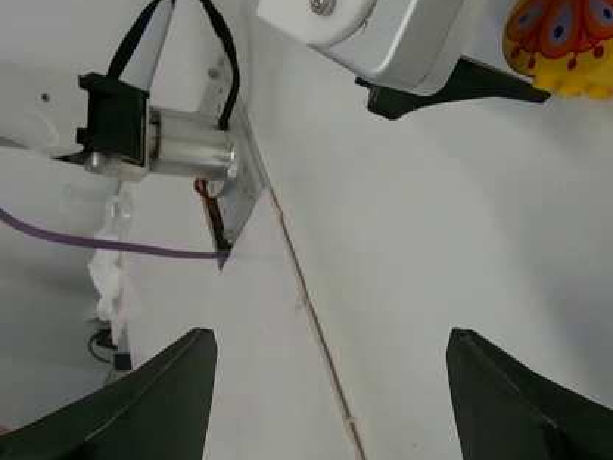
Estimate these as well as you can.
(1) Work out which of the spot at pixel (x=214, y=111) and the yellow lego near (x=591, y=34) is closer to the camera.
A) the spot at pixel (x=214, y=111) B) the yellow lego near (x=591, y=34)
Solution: B
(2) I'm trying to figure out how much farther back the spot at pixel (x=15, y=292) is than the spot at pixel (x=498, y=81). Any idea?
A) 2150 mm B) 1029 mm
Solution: B
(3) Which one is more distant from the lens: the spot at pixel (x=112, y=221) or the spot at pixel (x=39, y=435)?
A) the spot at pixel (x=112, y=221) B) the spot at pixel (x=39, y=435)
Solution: A
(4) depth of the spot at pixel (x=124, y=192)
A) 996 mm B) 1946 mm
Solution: A
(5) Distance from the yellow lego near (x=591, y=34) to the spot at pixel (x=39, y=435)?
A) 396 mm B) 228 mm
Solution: B
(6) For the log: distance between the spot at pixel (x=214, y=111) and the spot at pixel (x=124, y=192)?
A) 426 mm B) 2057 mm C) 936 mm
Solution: A
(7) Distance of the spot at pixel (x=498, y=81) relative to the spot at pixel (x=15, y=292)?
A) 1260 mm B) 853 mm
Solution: A
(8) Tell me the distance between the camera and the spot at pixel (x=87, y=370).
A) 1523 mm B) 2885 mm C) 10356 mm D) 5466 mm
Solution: A
